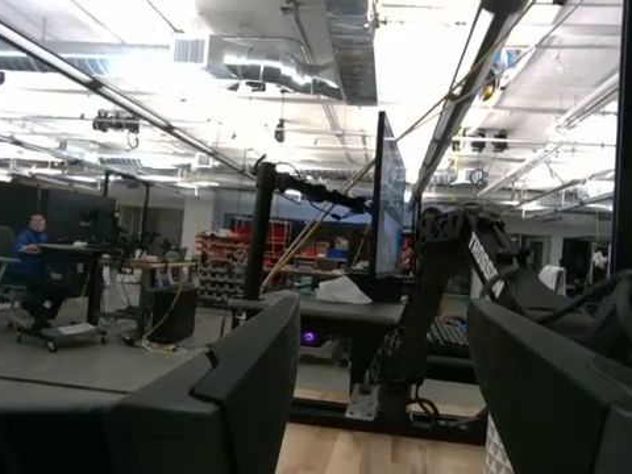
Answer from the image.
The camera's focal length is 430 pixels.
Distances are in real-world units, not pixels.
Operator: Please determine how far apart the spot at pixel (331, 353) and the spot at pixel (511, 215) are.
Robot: Looks like 2758 mm.
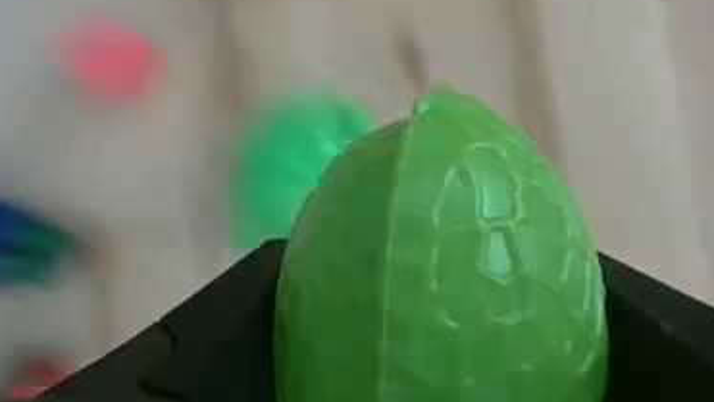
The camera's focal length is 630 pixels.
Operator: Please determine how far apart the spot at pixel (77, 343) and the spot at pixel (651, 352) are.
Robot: Looks like 215 mm.
